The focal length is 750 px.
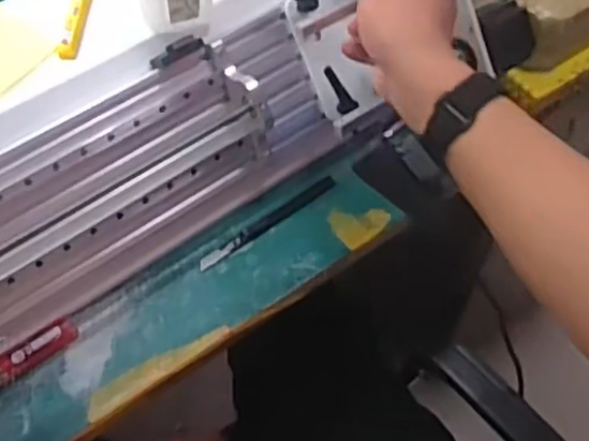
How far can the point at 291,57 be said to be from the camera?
2.237 feet

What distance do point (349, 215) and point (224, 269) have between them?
0.128 metres

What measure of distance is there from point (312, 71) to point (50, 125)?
0.241 metres

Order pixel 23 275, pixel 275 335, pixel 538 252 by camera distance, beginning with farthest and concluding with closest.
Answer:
pixel 275 335
pixel 23 275
pixel 538 252

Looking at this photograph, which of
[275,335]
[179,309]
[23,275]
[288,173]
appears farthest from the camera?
[275,335]

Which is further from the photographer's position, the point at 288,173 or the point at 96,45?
the point at 288,173

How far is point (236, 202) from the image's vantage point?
0.688 metres

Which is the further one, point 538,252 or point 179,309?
point 179,309

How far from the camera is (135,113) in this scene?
61.2 cm

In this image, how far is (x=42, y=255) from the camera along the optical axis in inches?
23.06

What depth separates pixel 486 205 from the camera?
48.9cm

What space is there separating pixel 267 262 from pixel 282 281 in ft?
0.075

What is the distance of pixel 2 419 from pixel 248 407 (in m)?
0.362

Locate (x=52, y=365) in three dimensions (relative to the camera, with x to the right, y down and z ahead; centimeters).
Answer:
(-20.1, 12.0, 61.4)

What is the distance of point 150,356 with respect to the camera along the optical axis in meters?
0.625

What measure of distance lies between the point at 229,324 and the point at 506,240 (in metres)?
0.256

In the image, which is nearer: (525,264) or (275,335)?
(525,264)

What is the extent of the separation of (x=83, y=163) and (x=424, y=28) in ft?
0.931

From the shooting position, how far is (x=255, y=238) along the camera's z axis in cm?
68.0

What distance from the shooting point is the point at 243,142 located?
65.6cm

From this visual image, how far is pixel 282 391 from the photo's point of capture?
90.2 cm

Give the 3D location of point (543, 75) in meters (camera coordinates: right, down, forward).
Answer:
(0.230, -0.134, 0.703)

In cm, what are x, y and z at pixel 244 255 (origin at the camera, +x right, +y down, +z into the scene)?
(-4.6, 3.2, 67.2)
